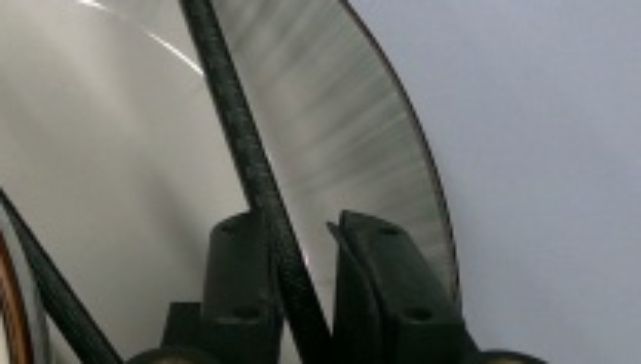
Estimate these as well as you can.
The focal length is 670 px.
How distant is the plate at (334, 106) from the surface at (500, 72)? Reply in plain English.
Between the surface at (500, 72) and the plate at (334, 106), the distance is 2.2 in.
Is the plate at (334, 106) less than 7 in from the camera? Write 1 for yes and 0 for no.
1
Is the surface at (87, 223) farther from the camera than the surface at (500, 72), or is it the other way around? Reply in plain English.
Of the two, the surface at (87, 223) and the surface at (500, 72), the farther is the surface at (500, 72).
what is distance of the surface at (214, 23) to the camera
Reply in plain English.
The range from the camera to the surface at (214, 23) is 5.1 in.
